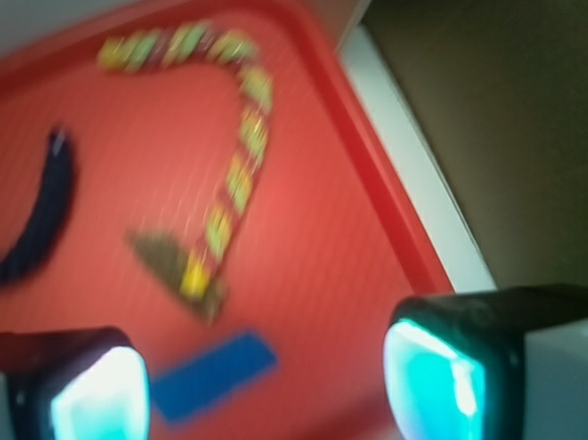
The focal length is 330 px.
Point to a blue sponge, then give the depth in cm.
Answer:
[211,378], 19.1 cm

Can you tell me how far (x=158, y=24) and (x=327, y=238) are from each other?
0.18m

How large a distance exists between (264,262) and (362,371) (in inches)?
3.65

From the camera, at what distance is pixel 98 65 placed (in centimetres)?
20.6

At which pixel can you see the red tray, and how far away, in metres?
(307, 288), 0.210 metres

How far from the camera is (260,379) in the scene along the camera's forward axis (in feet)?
0.64

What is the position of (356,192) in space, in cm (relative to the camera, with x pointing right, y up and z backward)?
(4.1, 1.8, -22.5)

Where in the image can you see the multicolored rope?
[255, 136]

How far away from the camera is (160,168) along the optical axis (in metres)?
0.20

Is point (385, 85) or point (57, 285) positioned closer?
point (57, 285)

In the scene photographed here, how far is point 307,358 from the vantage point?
20.3 cm

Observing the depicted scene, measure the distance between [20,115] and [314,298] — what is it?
0.22 m

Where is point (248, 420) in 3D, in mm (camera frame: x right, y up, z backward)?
(-27, -120, -191)

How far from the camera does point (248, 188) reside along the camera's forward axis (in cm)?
21.0

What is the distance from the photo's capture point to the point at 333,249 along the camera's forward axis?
21.7 centimetres

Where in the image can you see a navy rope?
(34, 227)

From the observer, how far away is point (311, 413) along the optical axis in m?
0.20

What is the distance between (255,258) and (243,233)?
0.02 metres

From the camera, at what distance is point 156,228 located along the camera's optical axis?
19.8 cm
